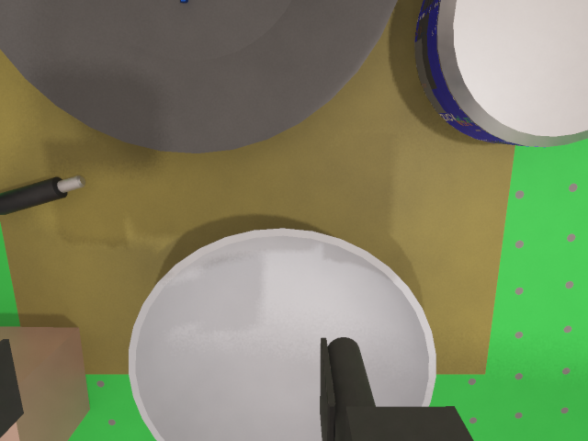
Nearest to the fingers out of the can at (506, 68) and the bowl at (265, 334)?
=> the bowl
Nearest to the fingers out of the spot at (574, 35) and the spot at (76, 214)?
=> the spot at (76, 214)
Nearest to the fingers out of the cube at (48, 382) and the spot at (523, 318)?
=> the cube at (48, 382)
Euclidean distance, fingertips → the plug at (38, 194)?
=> roughly 117 millimeters
